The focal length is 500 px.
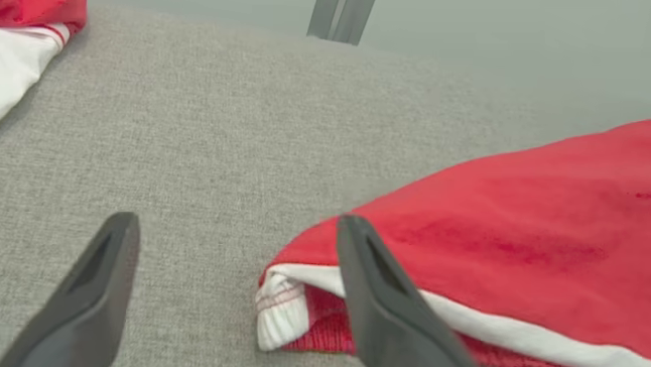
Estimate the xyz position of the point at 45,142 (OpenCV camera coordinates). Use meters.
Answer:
(-0.132, -0.020, 0.214)

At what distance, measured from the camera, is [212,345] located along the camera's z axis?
0.554ft

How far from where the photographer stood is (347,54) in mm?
401

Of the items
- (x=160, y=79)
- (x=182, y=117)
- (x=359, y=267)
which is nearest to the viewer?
(x=359, y=267)

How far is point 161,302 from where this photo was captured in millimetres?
174

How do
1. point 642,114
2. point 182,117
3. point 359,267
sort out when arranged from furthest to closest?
point 642,114
point 182,117
point 359,267

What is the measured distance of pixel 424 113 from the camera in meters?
0.343

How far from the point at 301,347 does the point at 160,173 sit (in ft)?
0.341

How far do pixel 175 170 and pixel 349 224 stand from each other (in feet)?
0.478

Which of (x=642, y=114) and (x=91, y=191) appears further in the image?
(x=642, y=114)

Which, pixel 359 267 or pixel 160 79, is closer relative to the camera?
pixel 359 267

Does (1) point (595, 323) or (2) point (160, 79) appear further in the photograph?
(2) point (160, 79)

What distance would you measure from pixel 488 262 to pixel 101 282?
151 millimetres

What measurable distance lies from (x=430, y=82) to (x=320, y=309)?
26.0 cm

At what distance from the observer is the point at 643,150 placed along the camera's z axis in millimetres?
277

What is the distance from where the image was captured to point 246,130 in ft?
0.878

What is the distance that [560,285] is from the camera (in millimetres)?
203

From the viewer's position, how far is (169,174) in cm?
22.4

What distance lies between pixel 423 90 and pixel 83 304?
1.093ft

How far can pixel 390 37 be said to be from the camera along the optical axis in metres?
0.754

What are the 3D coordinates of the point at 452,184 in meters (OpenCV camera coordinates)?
(0.051, 0.000, 0.217)

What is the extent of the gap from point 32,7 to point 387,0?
548mm

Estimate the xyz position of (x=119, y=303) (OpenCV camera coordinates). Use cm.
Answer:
(-3.6, 2.2, 8.2)
